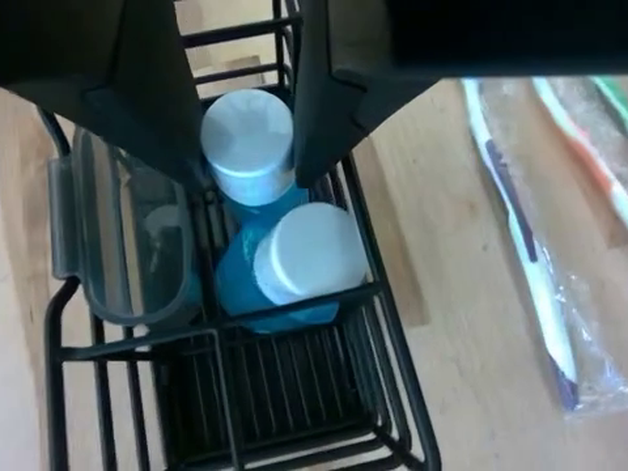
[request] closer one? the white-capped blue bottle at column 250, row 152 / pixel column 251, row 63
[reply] The white-capped blue bottle at column 250, row 152 is closer.
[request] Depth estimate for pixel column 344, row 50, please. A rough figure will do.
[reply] I'd say 5 cm.
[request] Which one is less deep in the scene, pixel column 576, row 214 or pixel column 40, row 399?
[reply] Pixel column 40, row 399 is in front.
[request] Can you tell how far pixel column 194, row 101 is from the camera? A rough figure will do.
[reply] Looks like 9 cm.
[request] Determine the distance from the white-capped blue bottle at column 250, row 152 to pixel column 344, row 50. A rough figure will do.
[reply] They're about 5 cm apart.
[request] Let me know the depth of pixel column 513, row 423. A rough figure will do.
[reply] 18 cm from the camera.
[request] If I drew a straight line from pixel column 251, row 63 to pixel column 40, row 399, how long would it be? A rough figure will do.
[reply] My estimate is 19 cm.
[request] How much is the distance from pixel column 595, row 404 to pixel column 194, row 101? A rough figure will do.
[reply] About 19 cm apart.
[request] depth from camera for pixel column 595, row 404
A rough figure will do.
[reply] Somewhere near 18 cm.
